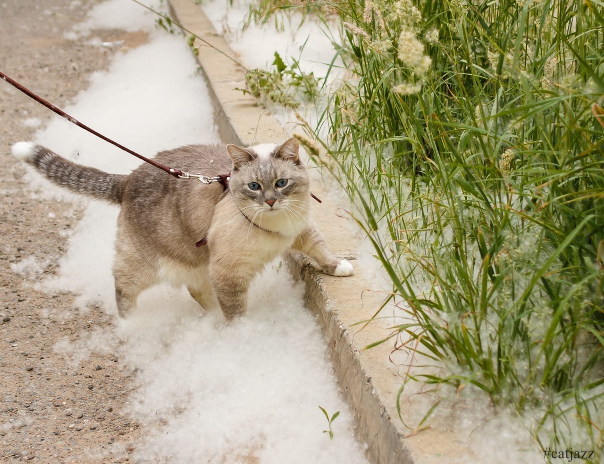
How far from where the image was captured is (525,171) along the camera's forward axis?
1.96m

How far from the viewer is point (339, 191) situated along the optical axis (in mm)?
3730

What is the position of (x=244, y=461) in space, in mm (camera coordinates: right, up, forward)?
(-219, -869, 2406)

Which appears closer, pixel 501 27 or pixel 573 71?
pixel 573 71

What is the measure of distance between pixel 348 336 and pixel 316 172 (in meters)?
1.75

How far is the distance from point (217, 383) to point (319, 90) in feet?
8.54

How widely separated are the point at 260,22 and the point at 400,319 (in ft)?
15.0

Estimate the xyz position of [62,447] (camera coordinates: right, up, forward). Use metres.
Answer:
(-0.95, -0.85, 2.52)

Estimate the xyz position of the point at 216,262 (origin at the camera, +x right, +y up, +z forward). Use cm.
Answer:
(-40, -14, 297)

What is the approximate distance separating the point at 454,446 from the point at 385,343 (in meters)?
0.57

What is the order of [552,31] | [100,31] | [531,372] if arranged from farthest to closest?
[100,31], [552,31], [531,372]

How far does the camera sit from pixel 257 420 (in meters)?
2.55

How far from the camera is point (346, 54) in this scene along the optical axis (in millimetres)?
4840

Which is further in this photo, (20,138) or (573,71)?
(20,138)

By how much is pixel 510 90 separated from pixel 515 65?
0.77m

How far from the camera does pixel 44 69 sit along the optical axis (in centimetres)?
669

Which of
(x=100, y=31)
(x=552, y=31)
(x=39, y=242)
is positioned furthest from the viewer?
(x=100, y=31)

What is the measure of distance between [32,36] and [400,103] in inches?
251

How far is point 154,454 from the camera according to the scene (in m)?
2.48

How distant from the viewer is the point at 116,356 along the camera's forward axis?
3148mm

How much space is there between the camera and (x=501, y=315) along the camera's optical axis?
1.96 m

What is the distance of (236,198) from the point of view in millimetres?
2910

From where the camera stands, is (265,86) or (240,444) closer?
(240,444)
